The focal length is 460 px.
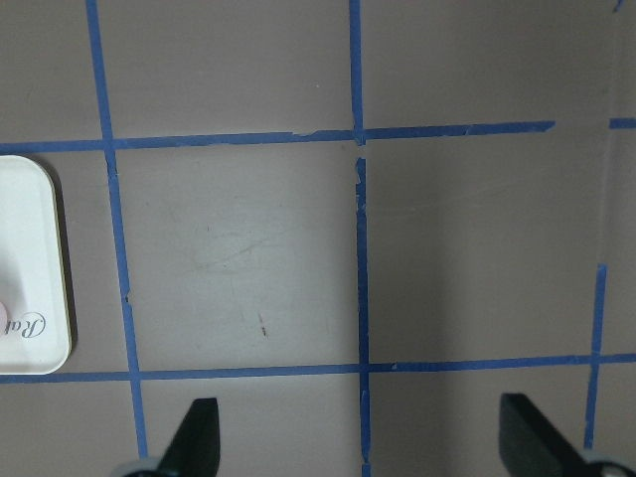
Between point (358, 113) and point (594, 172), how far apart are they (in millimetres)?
236

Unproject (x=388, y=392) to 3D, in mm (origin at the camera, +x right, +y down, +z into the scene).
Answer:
(71, 161, 489)

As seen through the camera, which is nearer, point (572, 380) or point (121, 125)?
point (121, 125)

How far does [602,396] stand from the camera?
0.488 metres

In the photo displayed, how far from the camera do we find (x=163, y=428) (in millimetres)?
499

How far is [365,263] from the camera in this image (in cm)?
46.3

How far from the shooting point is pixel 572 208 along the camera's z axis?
45.2cm

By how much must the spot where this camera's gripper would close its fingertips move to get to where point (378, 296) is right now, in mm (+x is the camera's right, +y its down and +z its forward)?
(46, 0, 310)

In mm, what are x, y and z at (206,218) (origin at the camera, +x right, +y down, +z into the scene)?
(-113, -22, 456)

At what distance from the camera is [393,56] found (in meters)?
0.427

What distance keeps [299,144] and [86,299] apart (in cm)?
26.9

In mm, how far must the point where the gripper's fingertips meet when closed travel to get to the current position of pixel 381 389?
347

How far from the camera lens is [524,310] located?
47.1cm

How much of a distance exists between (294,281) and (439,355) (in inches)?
6.70

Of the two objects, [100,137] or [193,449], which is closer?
[193,449]

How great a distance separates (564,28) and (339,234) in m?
0.281

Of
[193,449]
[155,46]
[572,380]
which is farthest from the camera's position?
[572,380]

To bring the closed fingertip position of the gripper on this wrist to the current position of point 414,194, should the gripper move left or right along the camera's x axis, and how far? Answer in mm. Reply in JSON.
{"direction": "right", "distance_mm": 79}

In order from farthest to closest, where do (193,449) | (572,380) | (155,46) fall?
(572,380) > (155,46) > (193,449)

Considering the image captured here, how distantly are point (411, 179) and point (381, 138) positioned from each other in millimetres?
49

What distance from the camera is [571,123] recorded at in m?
0.437

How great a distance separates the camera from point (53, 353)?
480mm

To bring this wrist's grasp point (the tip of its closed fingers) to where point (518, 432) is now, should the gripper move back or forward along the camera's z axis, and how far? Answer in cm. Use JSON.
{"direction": "back", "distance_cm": 2.9}

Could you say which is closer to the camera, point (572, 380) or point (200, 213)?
point (200, 213)

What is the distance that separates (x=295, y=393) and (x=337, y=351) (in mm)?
65

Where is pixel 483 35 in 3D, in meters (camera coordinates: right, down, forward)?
(0.149, -0.188, 0.423)

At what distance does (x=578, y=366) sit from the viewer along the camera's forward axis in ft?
1.582
